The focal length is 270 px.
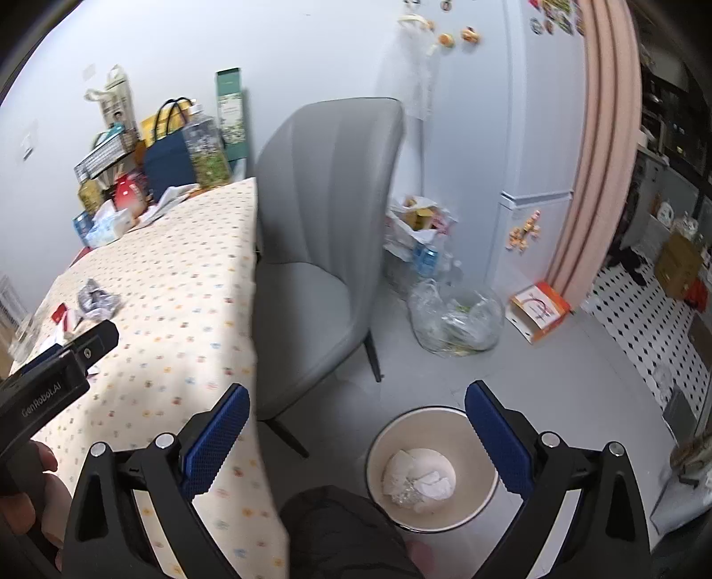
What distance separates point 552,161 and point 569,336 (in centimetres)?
78.8

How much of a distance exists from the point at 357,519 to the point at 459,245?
3.484 ft

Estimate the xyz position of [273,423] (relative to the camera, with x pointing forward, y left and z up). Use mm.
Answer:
(589, 196, -281)

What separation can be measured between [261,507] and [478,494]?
43.5 centimetres

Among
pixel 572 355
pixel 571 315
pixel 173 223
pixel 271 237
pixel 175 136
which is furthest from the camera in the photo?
pixel 571 315

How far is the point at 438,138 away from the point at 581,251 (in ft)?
2.560

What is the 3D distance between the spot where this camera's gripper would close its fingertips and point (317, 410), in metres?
0.862

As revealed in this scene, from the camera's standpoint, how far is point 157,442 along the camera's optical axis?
60mm

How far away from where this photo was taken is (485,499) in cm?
33.6

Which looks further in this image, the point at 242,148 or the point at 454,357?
the point at 454,357

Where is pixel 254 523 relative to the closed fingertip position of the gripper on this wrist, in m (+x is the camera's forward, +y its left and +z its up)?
(0.003, 0.070, -0.112)

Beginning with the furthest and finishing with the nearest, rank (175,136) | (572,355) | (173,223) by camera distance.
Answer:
(572,355)
(175,136)
(173,223)

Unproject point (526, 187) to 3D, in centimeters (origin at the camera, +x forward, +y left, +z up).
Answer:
(68.9, -54.3, 37.5)

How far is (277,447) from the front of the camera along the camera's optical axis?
81.8 centimetres

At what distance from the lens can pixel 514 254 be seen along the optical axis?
0.881 meters

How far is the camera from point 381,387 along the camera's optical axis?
37.72 inches

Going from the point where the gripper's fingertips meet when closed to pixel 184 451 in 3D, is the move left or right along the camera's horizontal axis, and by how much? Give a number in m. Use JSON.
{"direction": "left", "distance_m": 0.052}

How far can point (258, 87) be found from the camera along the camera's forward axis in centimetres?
70.4

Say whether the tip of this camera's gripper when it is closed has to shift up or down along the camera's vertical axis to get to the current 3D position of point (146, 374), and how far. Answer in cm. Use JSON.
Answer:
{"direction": "down", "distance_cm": 2.9}

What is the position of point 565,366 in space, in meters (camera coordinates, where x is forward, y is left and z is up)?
(0.886, -0.890, -0.257)

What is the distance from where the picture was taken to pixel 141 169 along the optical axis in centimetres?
67.4

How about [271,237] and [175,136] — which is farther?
[271,237]

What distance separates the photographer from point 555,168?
0.674 meters

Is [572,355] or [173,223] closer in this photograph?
[173,223]

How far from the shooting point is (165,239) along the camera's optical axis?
399 mm

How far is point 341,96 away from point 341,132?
19.09 inches

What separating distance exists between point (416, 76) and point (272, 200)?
78.2 centimetres
